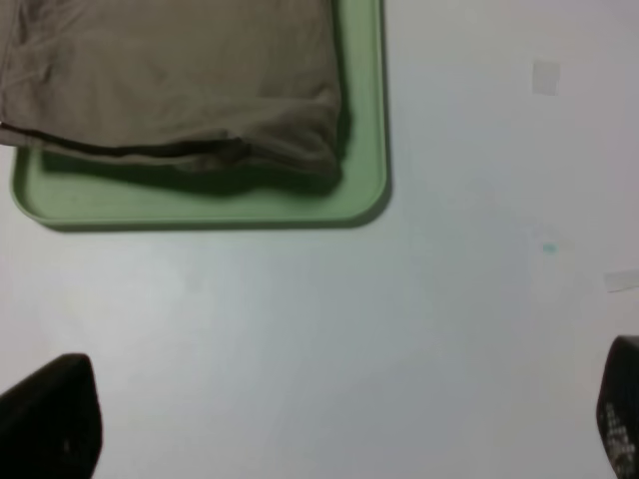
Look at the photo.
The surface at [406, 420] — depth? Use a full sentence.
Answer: As far as I can tell, the surface at [406, 420] is 38.9 centimetres from the camera.
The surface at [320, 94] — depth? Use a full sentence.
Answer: As far as I can tell, the surface at [320, 94] is 40.2 centimetres from the camera.
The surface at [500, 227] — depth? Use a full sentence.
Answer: As far as I can tell, the surface at [500, 227] is 42.3 centimetres from the camera.
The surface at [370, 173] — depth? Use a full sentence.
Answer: As far as I can tell, the surface at [370, 173] is 43.1 centimetres from the camera.
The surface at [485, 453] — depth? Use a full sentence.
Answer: As far as I can tell, the surface at [485, 453] is 38.3 centimetres from the camera.
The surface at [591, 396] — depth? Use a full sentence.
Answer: As far as I can tell, the surface at [591, 396] is 39.2 centimetres from the camera.
